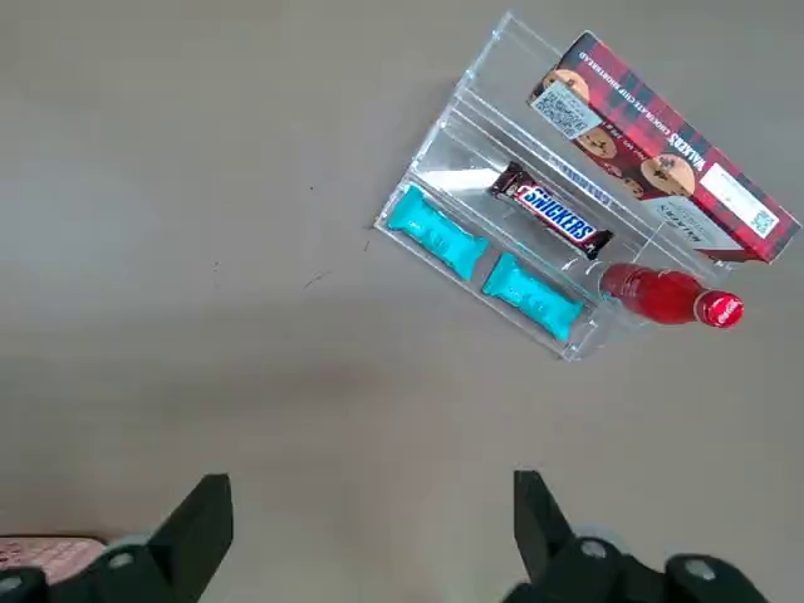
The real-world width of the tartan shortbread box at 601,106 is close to 7.7 centimetres.
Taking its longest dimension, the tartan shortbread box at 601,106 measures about 23.4 centimetres.
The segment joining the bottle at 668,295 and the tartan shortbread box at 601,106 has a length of 17.4 centimetres.
